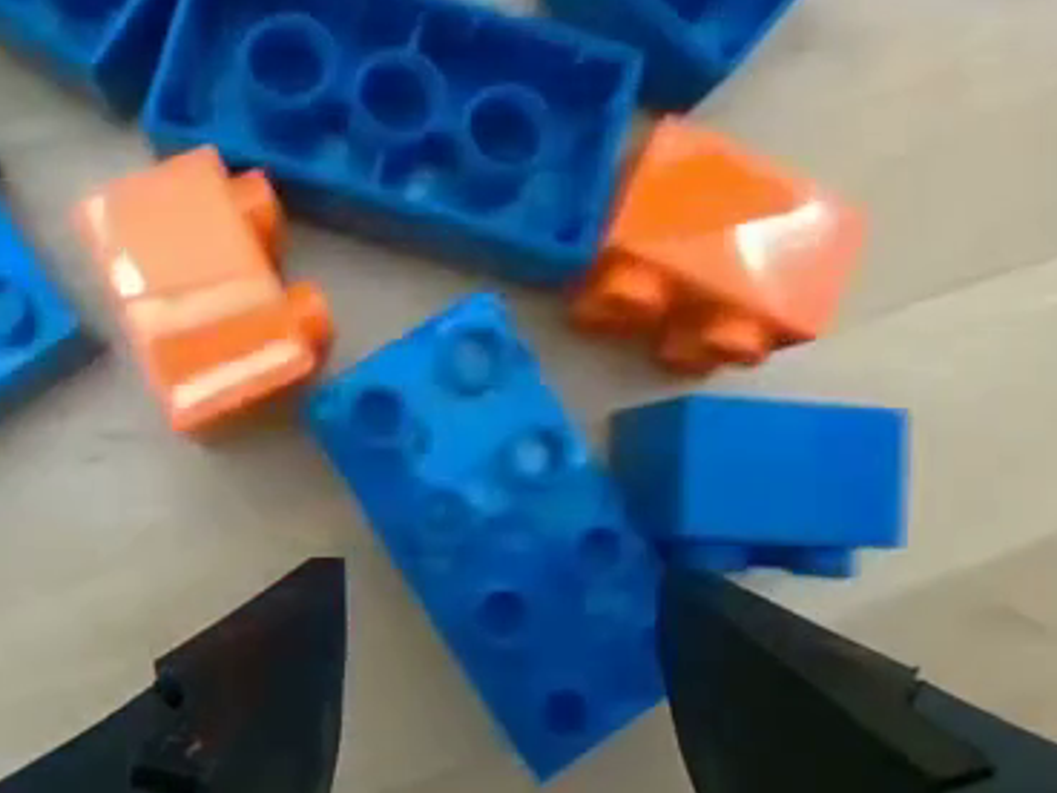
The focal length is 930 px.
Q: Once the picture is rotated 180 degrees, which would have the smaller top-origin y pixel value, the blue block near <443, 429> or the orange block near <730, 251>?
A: The blue block
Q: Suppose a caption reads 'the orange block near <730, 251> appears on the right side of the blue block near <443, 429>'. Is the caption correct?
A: Yes
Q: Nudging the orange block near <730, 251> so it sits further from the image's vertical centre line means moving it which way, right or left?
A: Right
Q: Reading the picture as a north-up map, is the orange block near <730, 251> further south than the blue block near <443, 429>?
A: No
